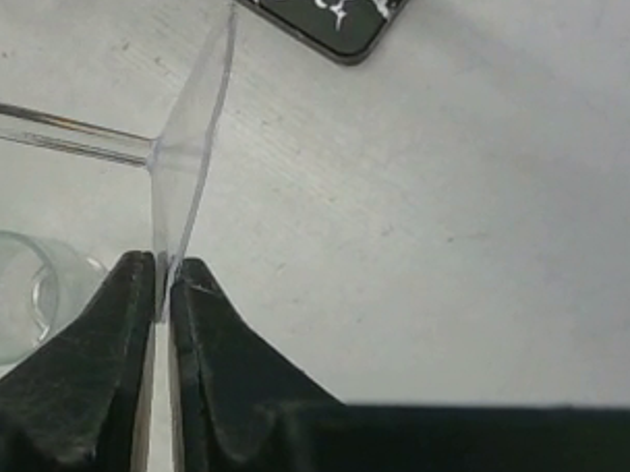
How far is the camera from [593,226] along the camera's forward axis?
0.485m

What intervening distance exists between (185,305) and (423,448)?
0.083 metres

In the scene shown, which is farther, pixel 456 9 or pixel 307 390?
pixel 456 9

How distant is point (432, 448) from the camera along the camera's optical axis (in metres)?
0.035

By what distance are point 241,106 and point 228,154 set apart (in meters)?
0.031

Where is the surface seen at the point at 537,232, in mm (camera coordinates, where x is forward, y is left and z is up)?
(487, -123, 3)

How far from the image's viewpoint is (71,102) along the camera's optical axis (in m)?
0.511

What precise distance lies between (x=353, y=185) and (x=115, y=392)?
41.8 cm

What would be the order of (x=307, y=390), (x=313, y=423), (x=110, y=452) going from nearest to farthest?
1. (x=313, y=423)
2. (x=110, y=452)
3. (x=307, y=390)

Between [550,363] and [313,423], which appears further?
[550,363]

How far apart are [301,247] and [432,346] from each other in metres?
0.093

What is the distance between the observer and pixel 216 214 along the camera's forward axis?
500 millimetres

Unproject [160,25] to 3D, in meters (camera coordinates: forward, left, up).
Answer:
(0.510, 0.098, 0.135)

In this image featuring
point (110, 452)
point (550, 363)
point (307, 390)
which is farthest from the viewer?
point (550, 363)

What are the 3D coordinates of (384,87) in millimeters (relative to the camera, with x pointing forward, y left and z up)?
(498, -41, 89)

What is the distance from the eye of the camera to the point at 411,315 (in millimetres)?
488

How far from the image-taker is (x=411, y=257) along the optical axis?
1.609 feet

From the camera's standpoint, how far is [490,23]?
49.6cm

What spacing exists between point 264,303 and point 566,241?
6.84 inches

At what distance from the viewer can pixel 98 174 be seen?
0.507 m

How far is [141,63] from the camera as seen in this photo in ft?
1.672

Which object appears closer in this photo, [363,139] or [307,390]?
[307,390]

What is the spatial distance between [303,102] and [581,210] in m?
0.168
